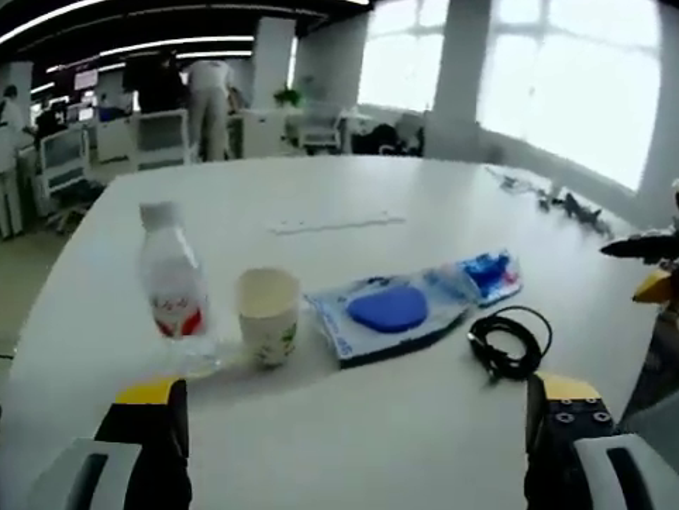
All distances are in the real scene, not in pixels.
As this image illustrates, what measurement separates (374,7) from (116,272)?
4767mm

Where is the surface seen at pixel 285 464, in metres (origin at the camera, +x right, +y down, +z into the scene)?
(-0.045, 0.169, 0.197)

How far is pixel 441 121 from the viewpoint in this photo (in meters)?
1.477

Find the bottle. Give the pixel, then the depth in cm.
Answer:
[173,286], 20.2 cm

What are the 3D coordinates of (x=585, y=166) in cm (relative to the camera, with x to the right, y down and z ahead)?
(187.9, -67.7, 164.6)

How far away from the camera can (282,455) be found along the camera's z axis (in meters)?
0.204

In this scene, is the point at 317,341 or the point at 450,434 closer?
the point at 450,434

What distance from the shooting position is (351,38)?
3858 millimetres

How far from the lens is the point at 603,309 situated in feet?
1.330

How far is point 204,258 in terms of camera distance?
441 mm

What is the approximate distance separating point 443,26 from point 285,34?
327.1 centimetres

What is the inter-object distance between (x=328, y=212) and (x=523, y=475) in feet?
1.898

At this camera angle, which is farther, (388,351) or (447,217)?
(447,217)

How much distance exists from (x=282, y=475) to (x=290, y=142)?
338.7 cm

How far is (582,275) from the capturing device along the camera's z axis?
0.514 m

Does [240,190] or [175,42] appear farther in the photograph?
[175,42]

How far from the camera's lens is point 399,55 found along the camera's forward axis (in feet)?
10.314

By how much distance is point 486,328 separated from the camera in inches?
13.81
